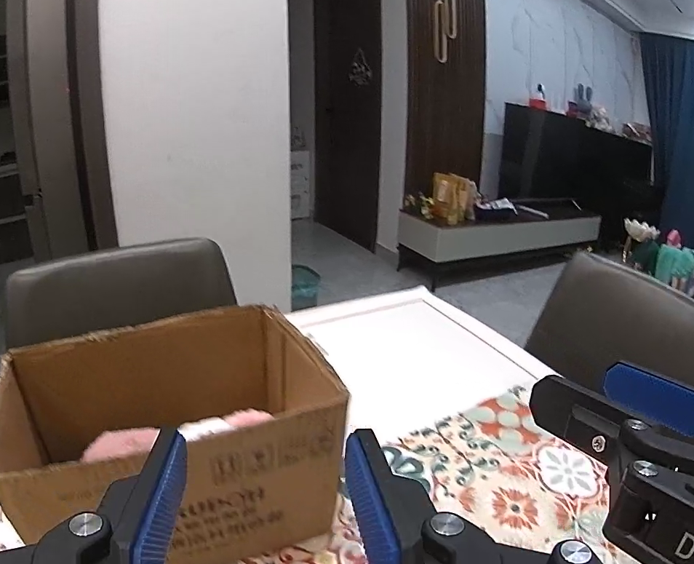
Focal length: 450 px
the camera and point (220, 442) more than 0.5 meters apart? No
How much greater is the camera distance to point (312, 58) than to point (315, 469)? 3.122 meters more distance.
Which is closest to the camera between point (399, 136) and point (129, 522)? That's point (129, 522).
